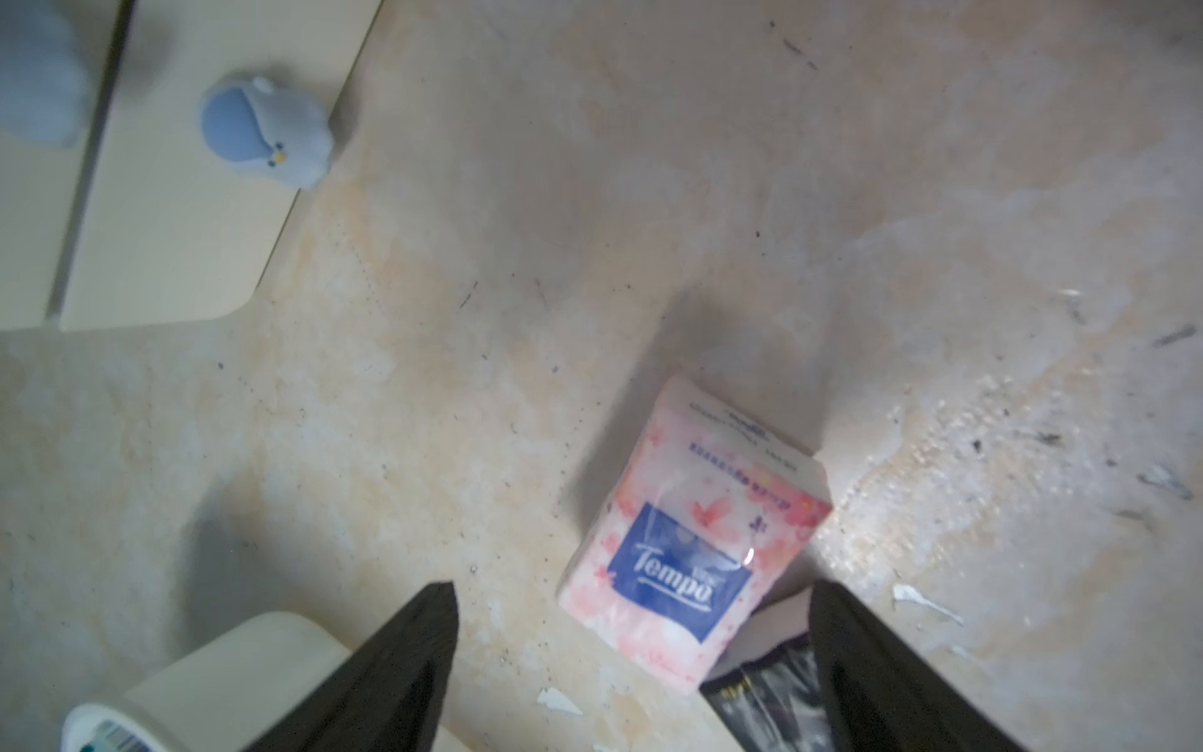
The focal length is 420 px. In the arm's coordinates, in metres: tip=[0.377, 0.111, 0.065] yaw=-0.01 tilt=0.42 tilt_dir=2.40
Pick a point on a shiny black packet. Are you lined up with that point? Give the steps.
Shiny black packet: pixel (769, 703)
Spot straight below the gripper: (646, 542)
Gap right in the picture ≈ 0.036 m
Gap up in the picture ≈ -0.045 m
Picture right, in the arm's axes = (cos(yaw), sin(yaw)) = (cos(-0.01), sin(-0.01)) = (1.000, -0.010)
Picture up, in the arm's axes = (-sin(yaw), cos(yaw)) = (0.010, 1.000)
Move = gap right × picture right + gap up × picture up = 0.036 × (1.000, -0.010) + (-0.045) × (0.010, 1.000) = (0.036, -0.045) m
Goal = tip + move = (0.377, 0.111) + (0.036, -0.045) = (0.413, 0.066) m
Distance to move = √(0.036² + (-0.045)²) = 0.058 m
Lined up (within 0.02 m)? 0.058 ≥ 0.02, so no
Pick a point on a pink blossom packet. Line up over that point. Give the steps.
Pink blossom packet: pixel (697, 540)
Spot straight below the gripper: (646, 542)
Gap right in the picture ≈ 0.014 m
Gap up in the picture ≈ 0.003 m
Picture right, in the arm's axes = (cos(yaw), sin(yaw)) = (cos(-0.01), sin(-0.01)) = (1.000, -0.010)
Picture up, in the arm's axes = (-sin(yaw), cos(yaw)) = (0.010, 1.000)
Move = gap right × picture right + gap up × picture up = 0.014 × (1.000, -0.010) + 0.003 × (0.010, 1.000) = (0.014, 0.003) m
Goal = tip + move = (0.377, 0.111) + (0.014, 0.003) = (0.391, 0.114) m
Distance to move = √(0.014² + 0.003²) = 0.014 m
Lined up before the move (within 0.02 m)? 0.014 < 0.02, so yes
